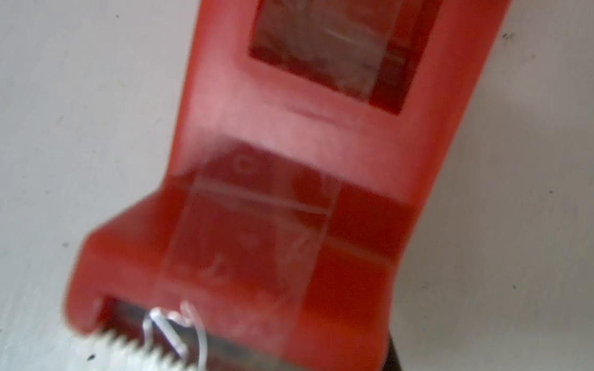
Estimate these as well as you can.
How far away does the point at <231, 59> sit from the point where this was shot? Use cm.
approx. 7.4 centimetres
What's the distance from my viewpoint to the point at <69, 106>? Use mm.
approx. 123 millimetres
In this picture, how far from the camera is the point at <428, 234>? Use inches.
approx. 4.6 inches
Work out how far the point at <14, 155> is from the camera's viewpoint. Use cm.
approx. 12.6 centimetres
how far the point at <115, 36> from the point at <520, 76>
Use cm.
approx. 13.6 centimetres
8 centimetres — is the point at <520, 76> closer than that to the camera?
nope
